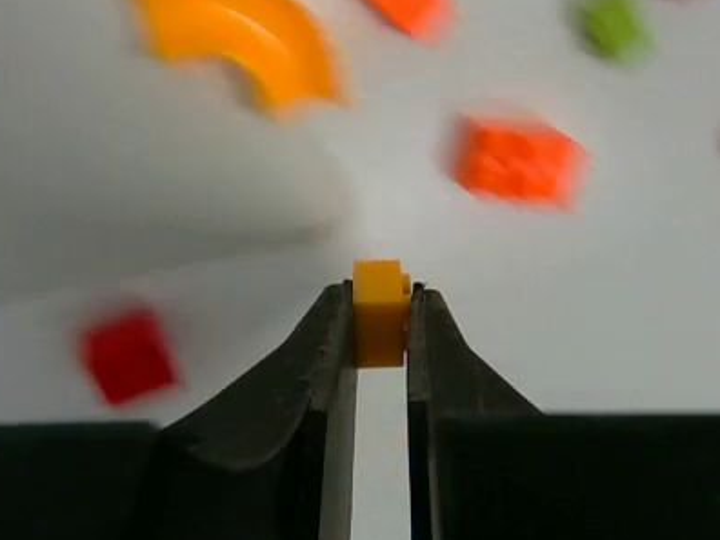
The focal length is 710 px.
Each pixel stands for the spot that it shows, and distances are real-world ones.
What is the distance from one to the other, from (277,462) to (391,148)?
0.10 meters

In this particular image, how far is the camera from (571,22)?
0.15 meters

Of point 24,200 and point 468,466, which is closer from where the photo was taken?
point 468,466

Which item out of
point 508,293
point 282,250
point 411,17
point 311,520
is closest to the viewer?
point 311,520

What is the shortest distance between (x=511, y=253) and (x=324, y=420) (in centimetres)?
9.9

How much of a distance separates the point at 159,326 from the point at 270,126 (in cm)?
5.0

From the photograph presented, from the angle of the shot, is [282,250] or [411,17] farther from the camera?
[282,250]

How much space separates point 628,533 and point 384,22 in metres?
0.13

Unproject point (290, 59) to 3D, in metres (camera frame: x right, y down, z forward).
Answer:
(-0.013, -0.041, 0.137)

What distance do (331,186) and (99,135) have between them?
4.8 centimetres

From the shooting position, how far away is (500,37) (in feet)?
0.49

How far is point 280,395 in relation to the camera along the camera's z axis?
3.55 inches

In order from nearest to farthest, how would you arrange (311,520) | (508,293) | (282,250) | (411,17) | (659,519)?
(659,519)
(311,520)
(411,17)
(282,250)
(508,293)

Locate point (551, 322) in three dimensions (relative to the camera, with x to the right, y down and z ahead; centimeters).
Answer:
(5.4, 1.5, 20.0)

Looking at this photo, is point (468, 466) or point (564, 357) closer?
point (468, 466)

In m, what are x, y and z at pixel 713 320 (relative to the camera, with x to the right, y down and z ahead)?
(0.115, 0.017, 0.224)

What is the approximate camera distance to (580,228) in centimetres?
18.6

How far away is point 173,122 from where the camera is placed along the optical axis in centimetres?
14.0

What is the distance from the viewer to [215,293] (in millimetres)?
162

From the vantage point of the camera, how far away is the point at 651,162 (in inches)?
7.17

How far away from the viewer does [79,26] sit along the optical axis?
0.13 metres

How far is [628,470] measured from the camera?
0.03 metres

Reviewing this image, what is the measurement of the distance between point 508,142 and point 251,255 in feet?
0.20
